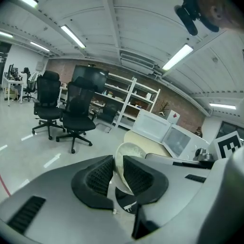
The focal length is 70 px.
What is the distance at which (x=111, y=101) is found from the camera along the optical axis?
222.2 cm

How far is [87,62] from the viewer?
9.136 ft

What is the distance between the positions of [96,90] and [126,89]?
59.72 inches

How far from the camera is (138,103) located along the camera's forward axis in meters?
2.702

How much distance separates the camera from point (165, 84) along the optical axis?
264.9 centimetres

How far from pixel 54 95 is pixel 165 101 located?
3.946 m

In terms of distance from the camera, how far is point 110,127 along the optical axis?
244.1 cm

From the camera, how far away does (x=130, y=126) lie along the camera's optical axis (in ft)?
9.801

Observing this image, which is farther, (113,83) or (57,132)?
(113,83)

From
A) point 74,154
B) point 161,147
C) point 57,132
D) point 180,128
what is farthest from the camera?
point 57,132

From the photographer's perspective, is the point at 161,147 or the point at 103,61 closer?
the point at 161,147

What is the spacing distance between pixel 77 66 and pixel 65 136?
221.5 centimetres

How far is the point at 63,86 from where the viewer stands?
111.48 inches

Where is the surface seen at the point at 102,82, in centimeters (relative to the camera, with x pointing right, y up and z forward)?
(-53.2, 112.1, 180.6)

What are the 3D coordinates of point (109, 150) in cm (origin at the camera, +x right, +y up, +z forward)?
(-25.1, -60.0, 143.9)

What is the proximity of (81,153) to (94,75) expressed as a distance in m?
2.040

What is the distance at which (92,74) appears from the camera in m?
1.758
